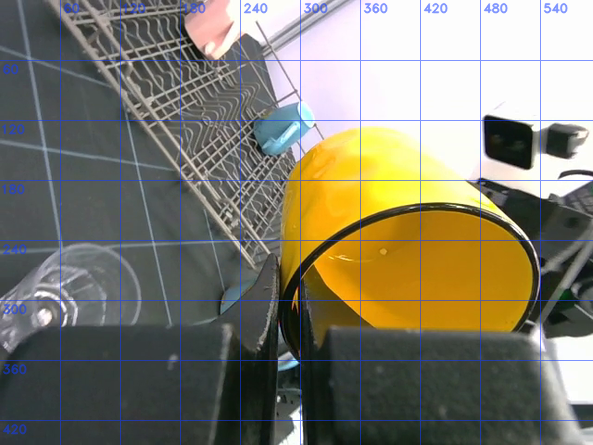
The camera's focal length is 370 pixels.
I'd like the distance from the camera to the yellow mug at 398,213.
about 104mm
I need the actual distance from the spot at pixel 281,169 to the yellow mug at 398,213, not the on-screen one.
about 689mm
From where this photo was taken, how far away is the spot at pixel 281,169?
about 780mm
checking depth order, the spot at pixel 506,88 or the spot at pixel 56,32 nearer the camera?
the spot at pixel 56,32
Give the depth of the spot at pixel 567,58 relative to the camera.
about 656mm
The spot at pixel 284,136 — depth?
about 694mm
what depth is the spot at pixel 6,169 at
about 335mm
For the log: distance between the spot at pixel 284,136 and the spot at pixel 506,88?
about 444mm
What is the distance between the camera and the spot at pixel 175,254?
about 470mm
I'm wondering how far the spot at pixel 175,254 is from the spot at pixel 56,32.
about 298mm
